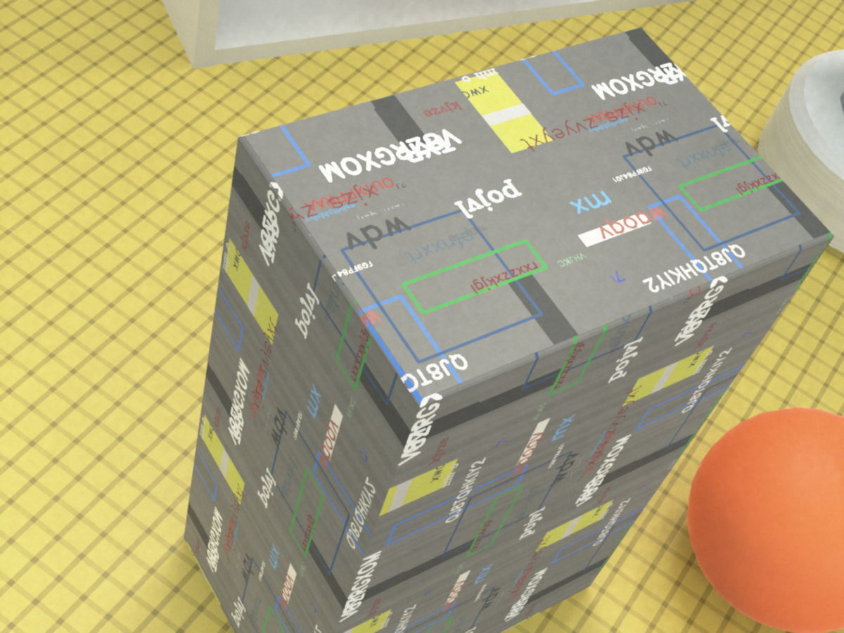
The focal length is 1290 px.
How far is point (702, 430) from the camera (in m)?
0.402
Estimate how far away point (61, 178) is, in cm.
41.0
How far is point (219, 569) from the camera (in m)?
0.323
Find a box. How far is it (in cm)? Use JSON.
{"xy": [475, 338], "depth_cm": 20.9}
